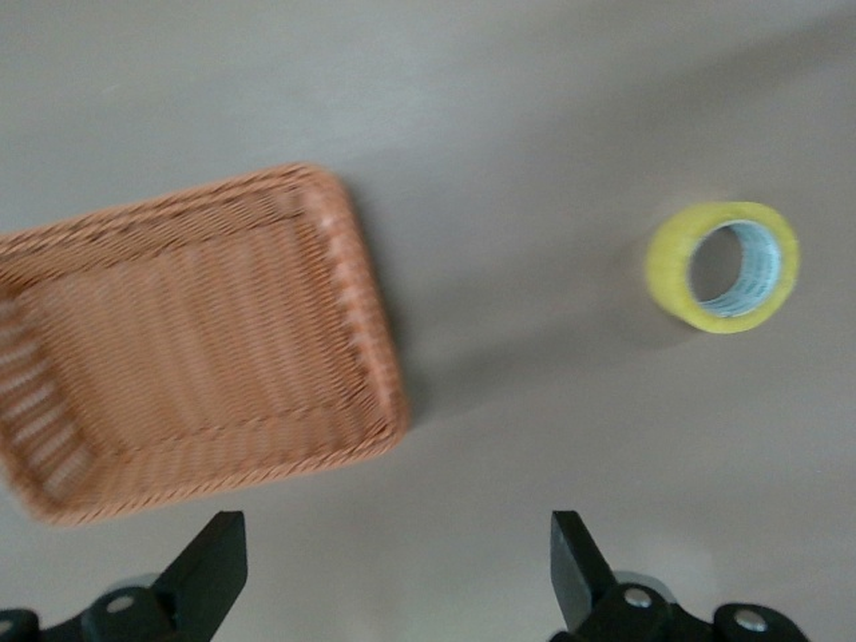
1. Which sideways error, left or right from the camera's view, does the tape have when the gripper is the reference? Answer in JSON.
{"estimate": "right"}
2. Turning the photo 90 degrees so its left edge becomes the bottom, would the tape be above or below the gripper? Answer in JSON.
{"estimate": "above"}
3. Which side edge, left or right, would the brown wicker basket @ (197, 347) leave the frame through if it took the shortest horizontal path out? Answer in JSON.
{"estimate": "left"}
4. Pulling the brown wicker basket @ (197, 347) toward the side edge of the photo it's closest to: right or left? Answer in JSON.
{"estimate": "left"}
